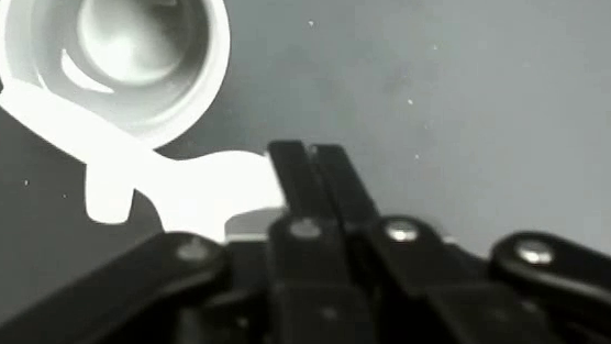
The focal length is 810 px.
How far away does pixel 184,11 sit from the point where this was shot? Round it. 39 centimeters
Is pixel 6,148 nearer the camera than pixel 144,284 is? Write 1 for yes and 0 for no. 0
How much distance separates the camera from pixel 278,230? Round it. 13 centimeters
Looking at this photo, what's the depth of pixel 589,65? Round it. 43 centimeters
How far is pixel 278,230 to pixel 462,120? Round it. 32 centimeters
